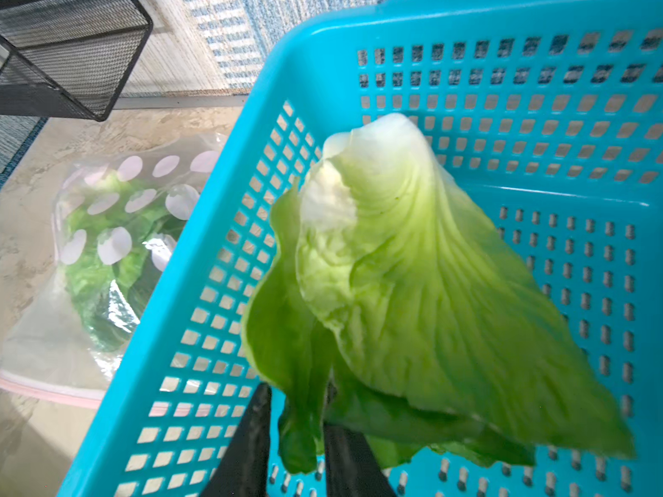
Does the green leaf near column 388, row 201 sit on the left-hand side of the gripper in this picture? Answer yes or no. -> No.
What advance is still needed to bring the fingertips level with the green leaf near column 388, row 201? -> 5.8cm.
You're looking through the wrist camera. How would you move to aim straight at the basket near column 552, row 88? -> Right: 13.2cm and up: 8.8cm.
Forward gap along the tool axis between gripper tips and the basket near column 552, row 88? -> 10.6cm.
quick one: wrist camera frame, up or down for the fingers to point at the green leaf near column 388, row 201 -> Up.
